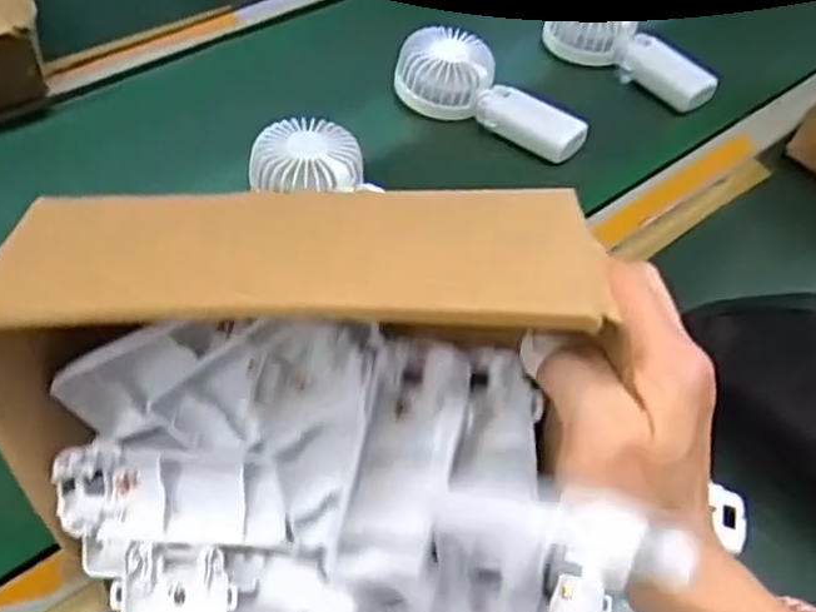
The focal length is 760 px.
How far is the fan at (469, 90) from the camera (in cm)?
67.4
